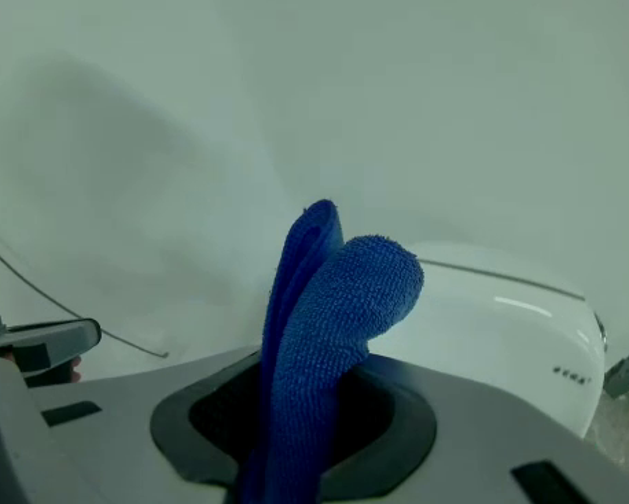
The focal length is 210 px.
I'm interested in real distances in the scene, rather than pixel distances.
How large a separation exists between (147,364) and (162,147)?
0.544 m

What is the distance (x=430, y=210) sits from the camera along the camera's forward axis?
0.462 metres

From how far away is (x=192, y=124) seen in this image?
402mm

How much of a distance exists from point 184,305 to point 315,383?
21.17 inches

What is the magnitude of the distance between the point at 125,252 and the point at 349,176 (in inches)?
22.32

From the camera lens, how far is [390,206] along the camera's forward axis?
0.519 m

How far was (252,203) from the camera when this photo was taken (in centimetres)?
60.2

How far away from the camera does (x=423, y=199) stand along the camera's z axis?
0.453 m

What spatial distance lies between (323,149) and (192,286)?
503 mm

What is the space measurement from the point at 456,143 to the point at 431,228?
0.216 m

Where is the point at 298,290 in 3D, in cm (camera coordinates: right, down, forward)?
(-0.7, 1.7, 9.3)

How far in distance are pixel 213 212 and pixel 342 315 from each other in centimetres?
52.5

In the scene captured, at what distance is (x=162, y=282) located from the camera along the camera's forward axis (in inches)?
16.68

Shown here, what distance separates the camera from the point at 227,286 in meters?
0.584

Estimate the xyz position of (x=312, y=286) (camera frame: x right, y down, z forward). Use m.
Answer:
(-0.001, 0.015, 0.087)

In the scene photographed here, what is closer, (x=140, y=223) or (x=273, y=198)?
(x=140, y=223)

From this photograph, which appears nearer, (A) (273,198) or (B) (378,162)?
(B) (378,162)

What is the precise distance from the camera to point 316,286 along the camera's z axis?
8.6 cm

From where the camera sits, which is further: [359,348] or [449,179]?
[449,179]

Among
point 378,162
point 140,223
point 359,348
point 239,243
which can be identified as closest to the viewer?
point 359,348

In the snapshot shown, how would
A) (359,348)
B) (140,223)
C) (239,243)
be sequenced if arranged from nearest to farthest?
(359,348), (140,223), (239,243)

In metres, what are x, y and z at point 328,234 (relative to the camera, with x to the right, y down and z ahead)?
(0.007, -0.009, 0.101)

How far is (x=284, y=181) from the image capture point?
668mm
